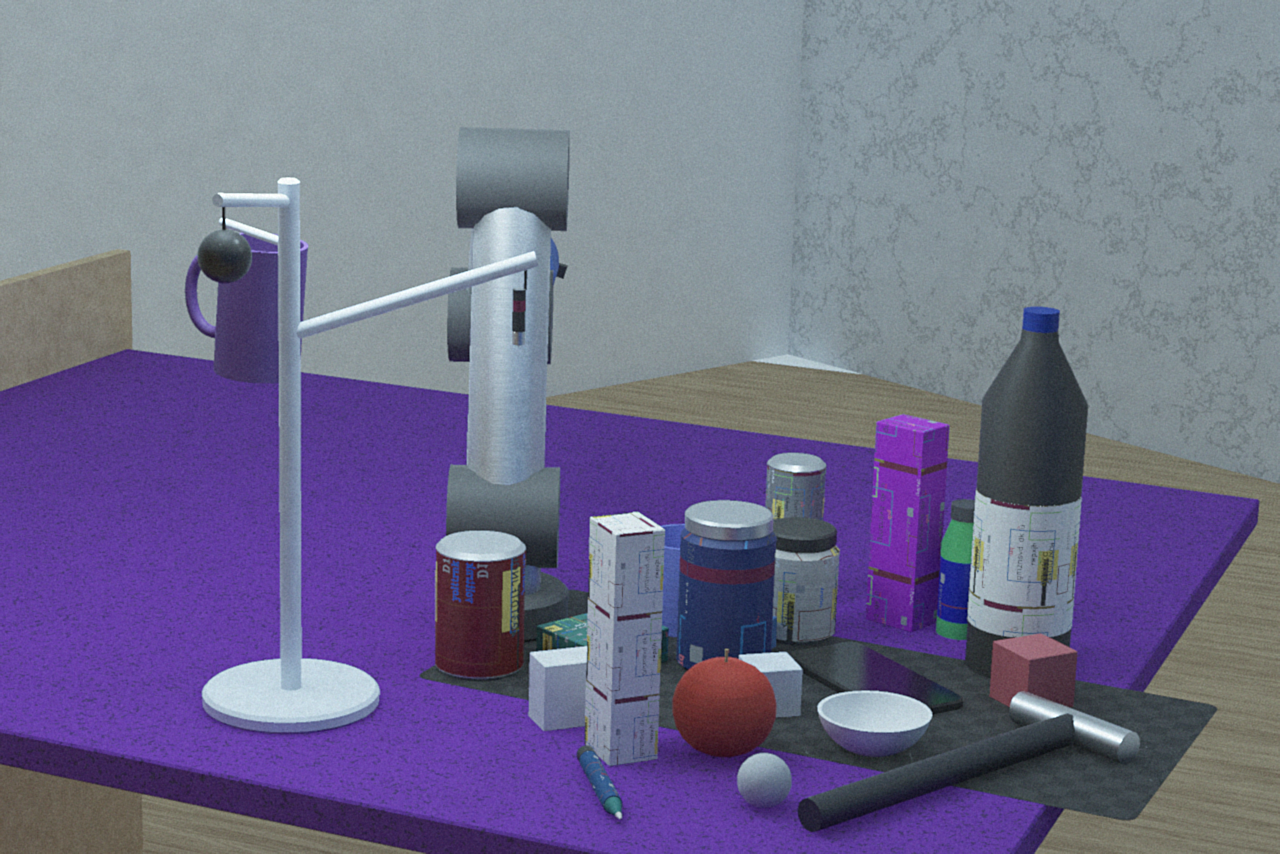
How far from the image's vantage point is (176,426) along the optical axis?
2.860 metres

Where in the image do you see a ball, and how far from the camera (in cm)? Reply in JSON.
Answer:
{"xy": [224, 256], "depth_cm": 183.2}

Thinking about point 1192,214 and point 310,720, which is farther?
point 1192,214

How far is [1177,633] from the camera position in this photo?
231.5cm

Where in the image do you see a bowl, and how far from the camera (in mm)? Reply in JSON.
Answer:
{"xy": [874, 721], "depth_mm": 1996}

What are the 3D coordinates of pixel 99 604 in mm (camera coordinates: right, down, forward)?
(-482, 158, 2248)

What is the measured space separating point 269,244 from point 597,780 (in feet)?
1.700

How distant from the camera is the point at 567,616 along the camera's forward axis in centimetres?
222.5

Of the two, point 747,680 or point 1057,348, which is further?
point 1057,348

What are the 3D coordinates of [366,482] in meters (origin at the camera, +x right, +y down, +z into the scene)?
(-0.288, 0.058, 2.659)

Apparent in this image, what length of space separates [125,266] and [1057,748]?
1643 mm

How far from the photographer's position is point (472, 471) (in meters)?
2.185

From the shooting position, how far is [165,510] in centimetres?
253.7

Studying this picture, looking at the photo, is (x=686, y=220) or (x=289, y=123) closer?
(x=289, y=123)

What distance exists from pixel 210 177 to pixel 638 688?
3928 mm

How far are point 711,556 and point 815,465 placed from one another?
22.8 centimetres

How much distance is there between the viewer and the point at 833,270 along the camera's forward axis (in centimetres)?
682.8

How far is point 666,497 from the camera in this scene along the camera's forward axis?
263.8 centimetres

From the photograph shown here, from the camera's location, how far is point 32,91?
5308 mm
